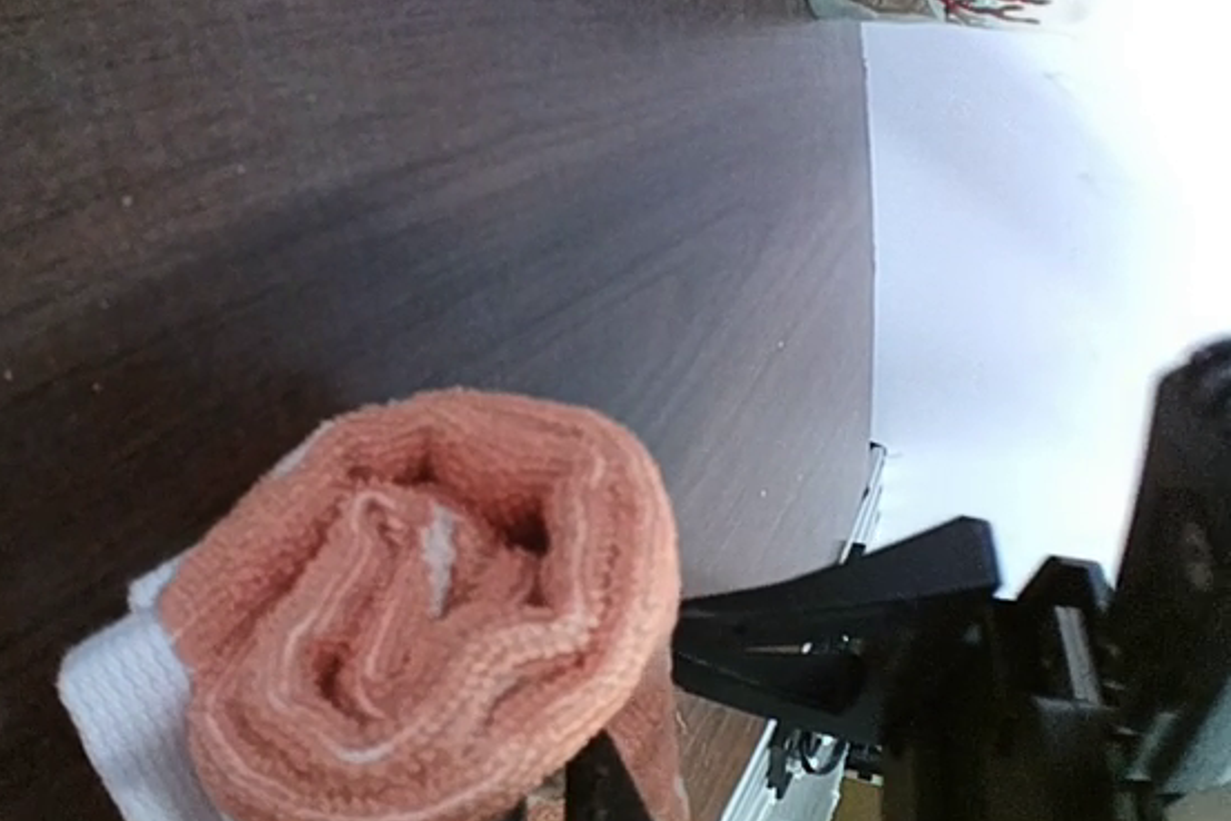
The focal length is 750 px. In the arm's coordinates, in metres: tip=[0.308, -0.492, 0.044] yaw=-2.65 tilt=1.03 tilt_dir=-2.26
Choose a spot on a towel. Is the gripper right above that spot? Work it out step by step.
Towel: at (328, 695)
Spot straight below the gripper: (363, 686)
Gap right in the picture ≈ -0.028 m
Gap up in the picture ≈ 0.021 m
Picture right, in the arm's axes = (cos(yaw), sin(yaw)) = (cos(-2.65), sin(-2.65)) = (-0.882, -0.472)
Picture up, in the arm's axes = (-sin(yaw), cos(yaw)) = (0.472, -0.882)
Move = gap right × picture right + gap up × picture up = -0.028 × (-0.882, -0.472) + 0.021 × (0.472, -0.882) = (0.035, -0.005) m
Goal = tip + move = (0.308, -0.492) + (0.035, -0.005) = (0.343, -0.497) m
Distance to move = √(0.035² + (-0.005)²) = 0.035 m
Lined up (within 0.02 m)? 0.035 ≥ 0.02, so no
